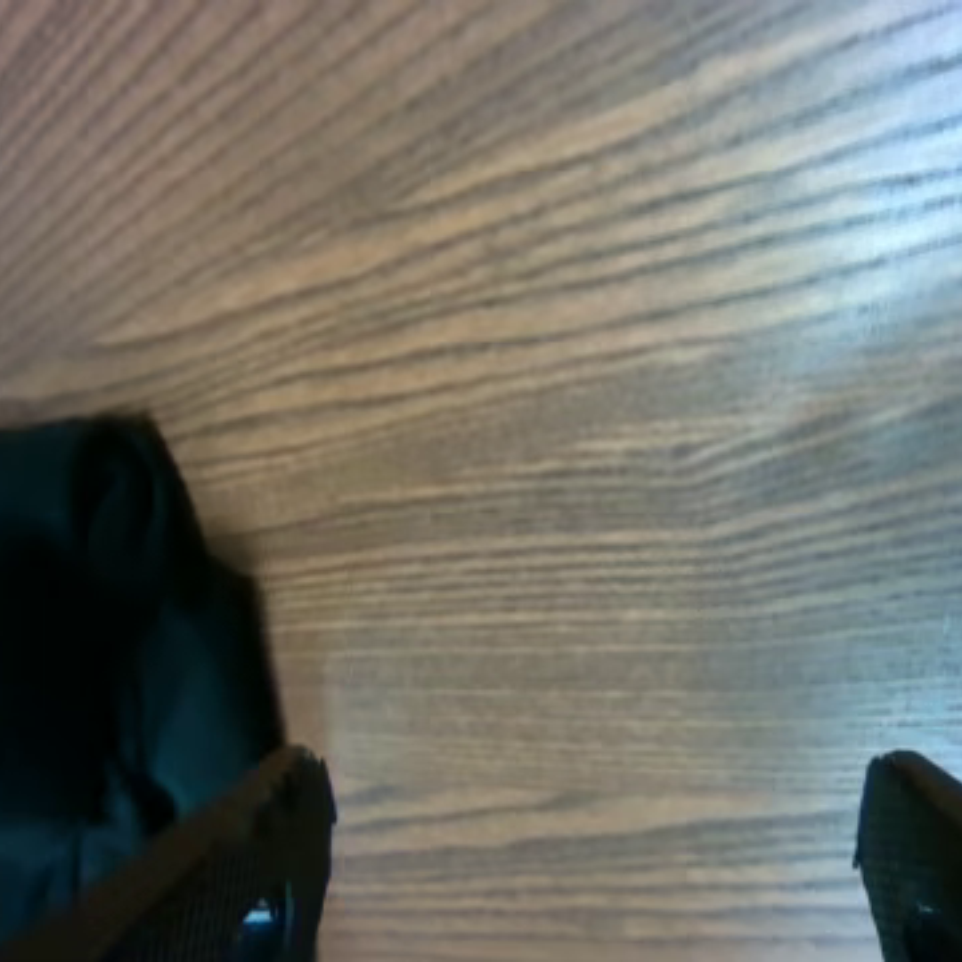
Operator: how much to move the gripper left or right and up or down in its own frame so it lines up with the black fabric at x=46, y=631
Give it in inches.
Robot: 7.0 in to the left, 3.5 in down
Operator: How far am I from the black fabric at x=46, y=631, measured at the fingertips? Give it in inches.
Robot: Approximately 10.0 in
